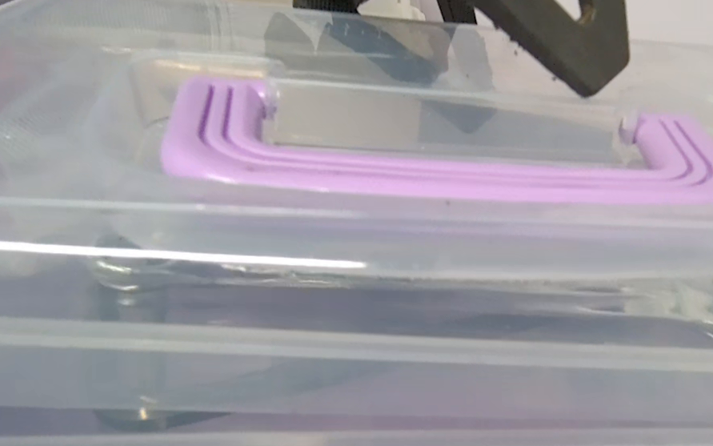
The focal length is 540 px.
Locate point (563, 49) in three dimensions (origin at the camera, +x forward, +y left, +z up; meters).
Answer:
(0.118, -0.046, 0.035)

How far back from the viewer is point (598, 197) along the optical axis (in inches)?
4.14

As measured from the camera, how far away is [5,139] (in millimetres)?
128

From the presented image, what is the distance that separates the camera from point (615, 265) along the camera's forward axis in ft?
0.323

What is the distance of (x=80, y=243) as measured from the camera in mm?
100

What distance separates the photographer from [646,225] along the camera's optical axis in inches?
3.95

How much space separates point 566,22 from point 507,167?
0.033 metres

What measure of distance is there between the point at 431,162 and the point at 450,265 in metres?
0.021

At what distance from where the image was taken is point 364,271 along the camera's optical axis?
10.1cm

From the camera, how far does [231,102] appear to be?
12.8 centimetres

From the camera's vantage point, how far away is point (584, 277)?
9.9 centimetres

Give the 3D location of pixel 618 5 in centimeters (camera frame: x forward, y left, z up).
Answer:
(12.0, -5.9, 4.5)

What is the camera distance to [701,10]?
16.72 inches

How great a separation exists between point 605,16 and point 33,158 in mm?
123

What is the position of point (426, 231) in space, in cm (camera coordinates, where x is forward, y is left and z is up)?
(10.1, -1.4, -0.2)
